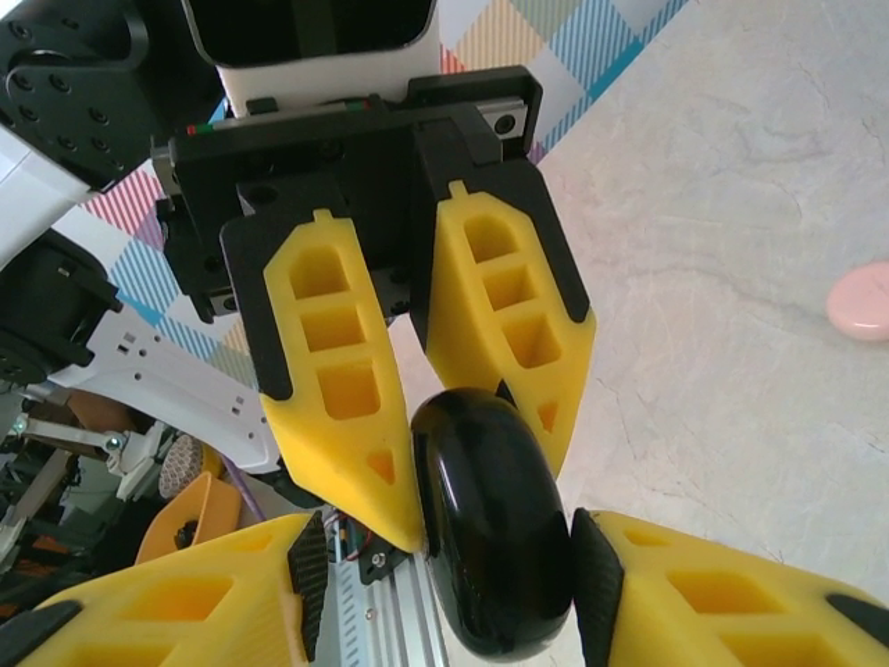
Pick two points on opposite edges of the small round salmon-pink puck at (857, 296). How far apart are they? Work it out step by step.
True span ≈ 4.3 cm
Edges: (857, 268), (857, 338)
Span in pixels = 338 - 268 = 70 px
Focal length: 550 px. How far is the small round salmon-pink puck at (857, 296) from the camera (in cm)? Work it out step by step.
Depth = focal length · true span / span in pixels = 550 · 4.3 / 70 = 33.8 cm
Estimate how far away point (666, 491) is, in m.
0.368
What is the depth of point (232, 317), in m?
0.801
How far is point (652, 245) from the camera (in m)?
0.486
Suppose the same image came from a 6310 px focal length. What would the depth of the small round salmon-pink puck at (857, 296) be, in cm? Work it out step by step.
Depth = focal length · true span / span in pixels = 6310 · 4.3 / 70 = 387.6 cm
